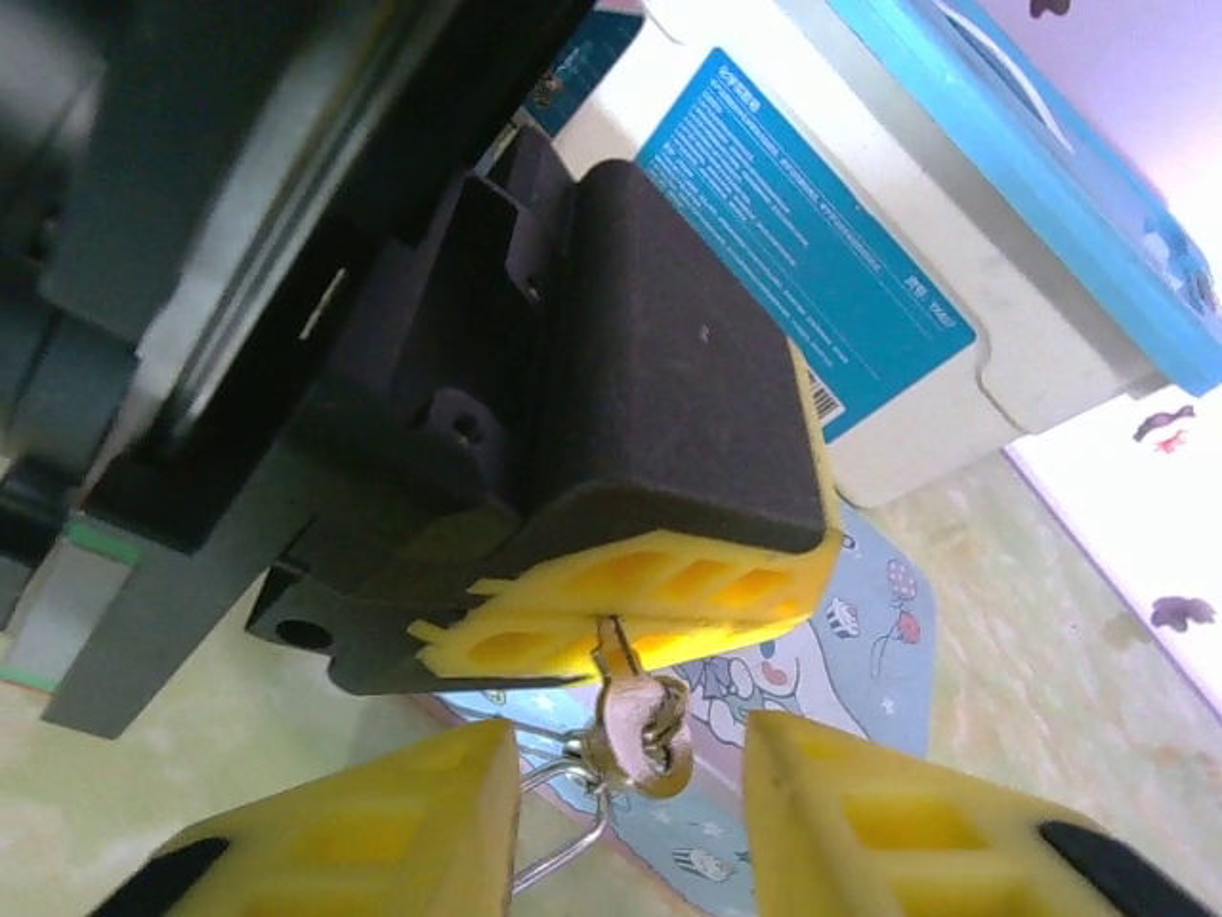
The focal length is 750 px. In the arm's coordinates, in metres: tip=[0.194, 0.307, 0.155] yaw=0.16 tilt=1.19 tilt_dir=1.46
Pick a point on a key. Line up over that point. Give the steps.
Key: at (636, 723)
Where the gripper would land: (630, 751)
Gap right in the image ≈ -0.002 m
Gap up in the image ≈ 0.002 m
Image right, in the arm's axes = (cos(yaw), sin(yaw)) = (cos(0.16), sin(0.16)) = (0.987, 0.159)
Image up, in the arm's axes = (-sin(yaw), cos(yaw)) = (-0.159, 0.987)
Move = gap right × image right + gap up × image up = -0.002 × (0.987, 0.159) + 0.002 × (-0.159, 0.987) = (-0.002, 0.002) m
New position = tip + move = (0.194, 0.307) + (-0.002, 0.002) = (0.192, 0.309) m
Distance to move = √((-0.002)² + 0.002²) = 0.003 m
Lined up before the move (within 0.02 m)? 0.003 < 0.02, so yes
